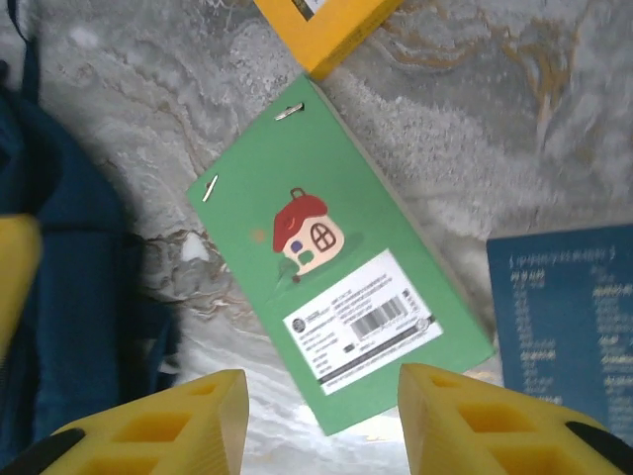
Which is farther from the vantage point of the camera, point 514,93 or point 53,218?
point 53,218

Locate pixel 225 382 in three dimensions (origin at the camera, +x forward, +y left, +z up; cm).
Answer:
(8.1, 2.0, -3.1)

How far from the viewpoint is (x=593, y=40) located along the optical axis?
0.141 m

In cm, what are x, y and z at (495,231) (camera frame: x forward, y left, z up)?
(15.9, -7.3, 0.2)

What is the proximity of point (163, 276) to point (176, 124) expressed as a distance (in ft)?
0.315

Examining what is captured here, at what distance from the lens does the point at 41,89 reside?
299 millimetres

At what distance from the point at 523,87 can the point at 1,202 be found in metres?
0.272

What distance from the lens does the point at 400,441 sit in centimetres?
18.2

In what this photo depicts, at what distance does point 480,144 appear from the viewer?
6.31 inches

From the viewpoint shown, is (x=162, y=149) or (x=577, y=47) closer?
(x=577, y=47)

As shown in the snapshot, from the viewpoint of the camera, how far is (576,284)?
13.5 cm

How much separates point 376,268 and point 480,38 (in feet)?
0.344

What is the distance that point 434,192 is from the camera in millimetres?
169

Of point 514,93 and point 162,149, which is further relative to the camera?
point 162,149

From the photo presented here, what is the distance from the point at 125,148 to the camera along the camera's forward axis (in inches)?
10.17

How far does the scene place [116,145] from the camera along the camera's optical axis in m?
0.262

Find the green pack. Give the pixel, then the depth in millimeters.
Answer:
[331, 267], 176 millimeters

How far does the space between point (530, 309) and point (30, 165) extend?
284mm
